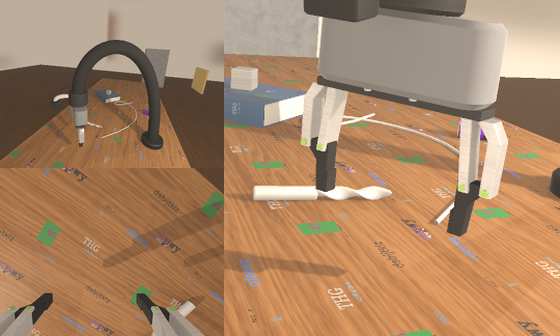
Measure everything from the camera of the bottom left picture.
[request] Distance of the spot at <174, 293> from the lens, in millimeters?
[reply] 192 millimeters
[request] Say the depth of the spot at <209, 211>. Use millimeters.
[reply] 185 millimeters
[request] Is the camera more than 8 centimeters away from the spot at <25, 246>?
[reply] Yes
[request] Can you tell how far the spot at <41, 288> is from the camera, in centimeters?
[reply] 16.6 centimeters
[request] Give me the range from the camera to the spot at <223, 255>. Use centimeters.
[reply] 19.5 centimeters
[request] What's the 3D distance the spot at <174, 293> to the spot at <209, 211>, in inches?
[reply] 5.2 inches
